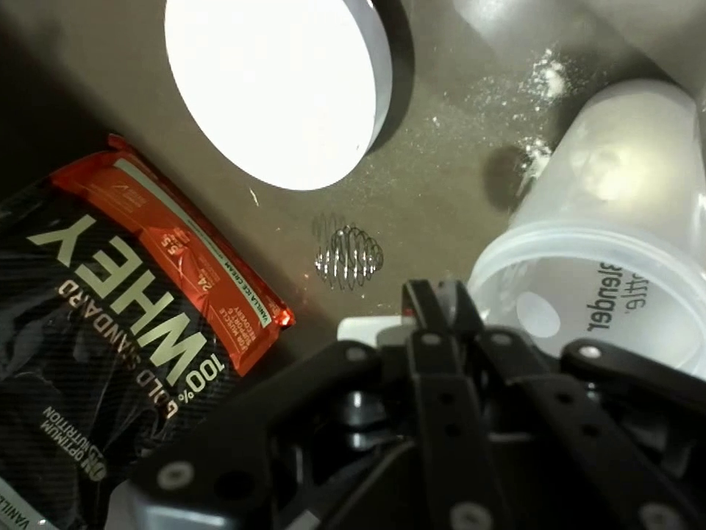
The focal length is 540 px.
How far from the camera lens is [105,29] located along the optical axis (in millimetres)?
497

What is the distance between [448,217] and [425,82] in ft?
0.344

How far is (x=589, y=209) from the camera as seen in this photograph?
19.7cm

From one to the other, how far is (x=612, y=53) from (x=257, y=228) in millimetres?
332

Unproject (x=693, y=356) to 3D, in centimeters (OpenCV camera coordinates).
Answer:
(12.2, 3.3, 19.6)

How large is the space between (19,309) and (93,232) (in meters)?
0.086

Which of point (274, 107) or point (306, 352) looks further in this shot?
point (306, 352)

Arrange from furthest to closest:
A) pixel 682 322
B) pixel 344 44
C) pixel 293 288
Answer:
pixel 293 288
pixel 344 44
pixel 682 322

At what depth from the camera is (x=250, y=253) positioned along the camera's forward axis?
1.796 feet

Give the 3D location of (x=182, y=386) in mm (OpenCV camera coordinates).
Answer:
(-156, 111, 487)

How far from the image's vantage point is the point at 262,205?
50.6cm

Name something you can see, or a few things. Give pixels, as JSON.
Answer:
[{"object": "wire whisk ball", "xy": [349, 257]}]

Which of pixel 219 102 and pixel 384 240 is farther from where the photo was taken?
pixel 384 240

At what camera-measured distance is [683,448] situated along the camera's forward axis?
10.5cm

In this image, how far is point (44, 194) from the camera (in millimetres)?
480

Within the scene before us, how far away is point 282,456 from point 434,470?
0.032 meters

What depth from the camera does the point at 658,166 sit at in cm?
22.6

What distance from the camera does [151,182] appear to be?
20.66 inches
